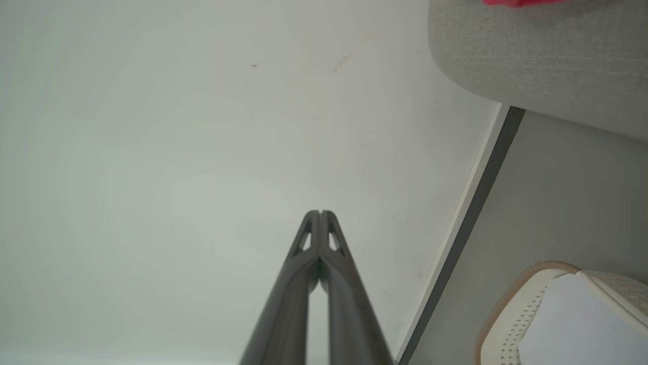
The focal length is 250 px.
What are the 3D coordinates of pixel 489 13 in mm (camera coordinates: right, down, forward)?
(153, -171, 212)

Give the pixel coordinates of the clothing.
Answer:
(521, 2)

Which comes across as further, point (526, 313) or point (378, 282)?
point (378, 282)

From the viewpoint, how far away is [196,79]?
0.47 m

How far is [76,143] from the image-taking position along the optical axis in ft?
1.68

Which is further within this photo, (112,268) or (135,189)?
(112,268)

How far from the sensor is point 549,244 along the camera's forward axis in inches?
18.66

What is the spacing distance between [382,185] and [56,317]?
1.10 metres

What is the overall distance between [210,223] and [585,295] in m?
0.73

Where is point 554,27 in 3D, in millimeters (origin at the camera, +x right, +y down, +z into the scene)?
(164, -122, 159)

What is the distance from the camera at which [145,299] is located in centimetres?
74.0

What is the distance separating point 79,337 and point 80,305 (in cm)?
18.3

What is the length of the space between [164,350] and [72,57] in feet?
2.99

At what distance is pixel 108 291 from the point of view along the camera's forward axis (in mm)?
716

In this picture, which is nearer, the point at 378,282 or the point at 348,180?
the point at 348,180

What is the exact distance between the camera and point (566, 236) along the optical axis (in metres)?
0.44

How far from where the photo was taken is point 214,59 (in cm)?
45.9

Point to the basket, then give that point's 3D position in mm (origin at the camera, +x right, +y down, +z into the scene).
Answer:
(506, 325), at (324, 214, 414)

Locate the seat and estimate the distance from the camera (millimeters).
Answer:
(547,56), 174 millimeters

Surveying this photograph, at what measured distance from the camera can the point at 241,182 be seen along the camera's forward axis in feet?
1.90
